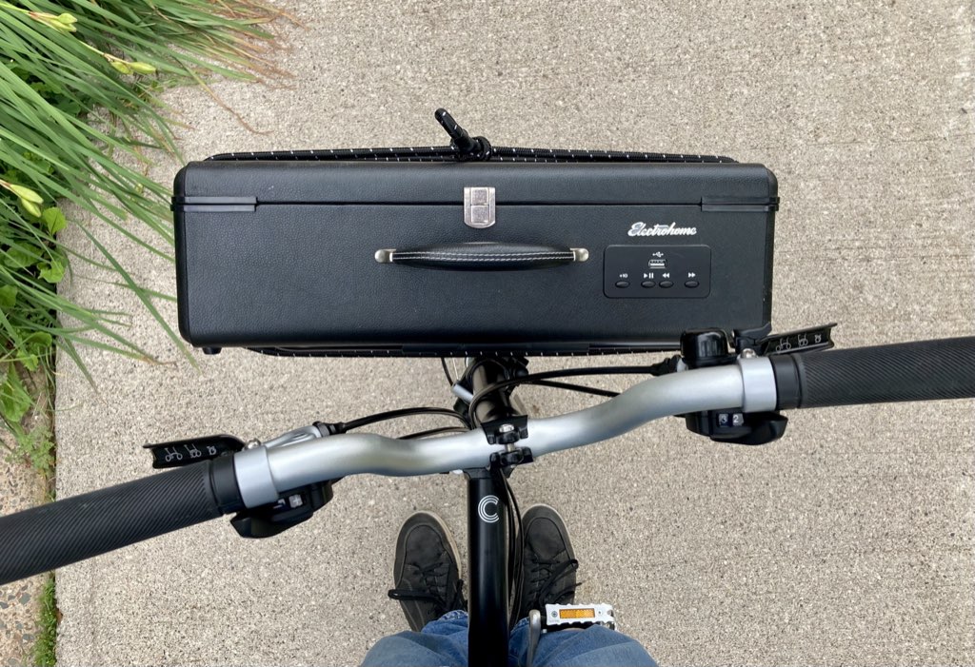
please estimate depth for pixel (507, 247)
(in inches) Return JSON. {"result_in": 21.4}
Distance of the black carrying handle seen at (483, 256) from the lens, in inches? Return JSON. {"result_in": 21.1}
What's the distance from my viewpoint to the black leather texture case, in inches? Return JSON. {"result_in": 21.1}
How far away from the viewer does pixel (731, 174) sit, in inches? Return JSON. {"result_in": 21.9}
